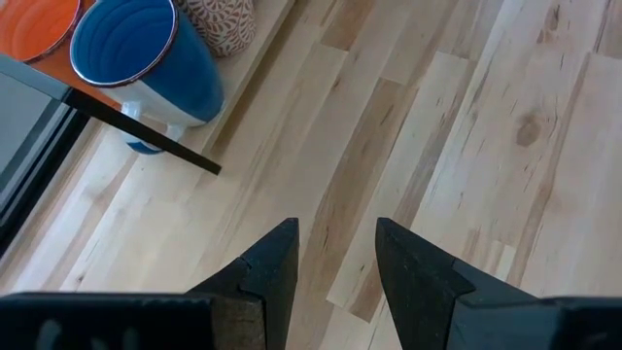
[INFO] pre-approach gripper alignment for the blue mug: 15.6 centimetres to the left, 6.1 centimetres up
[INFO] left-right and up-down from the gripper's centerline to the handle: 14.4 centimetres to the left, 2.6 centimetres up
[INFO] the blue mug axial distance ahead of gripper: 18.4 centimetres
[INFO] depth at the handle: 23.3 centimetres
